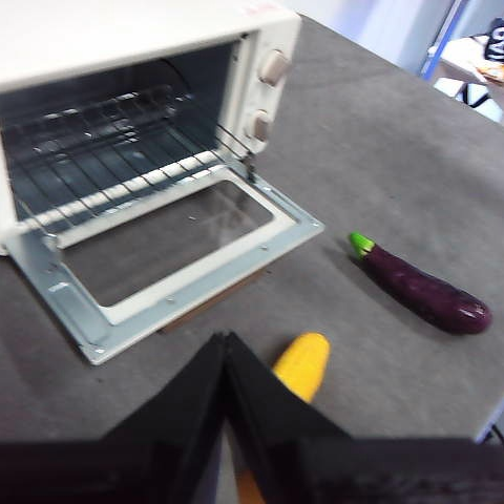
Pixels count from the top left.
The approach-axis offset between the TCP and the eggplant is 34.3 centimetres.
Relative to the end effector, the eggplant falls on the right.
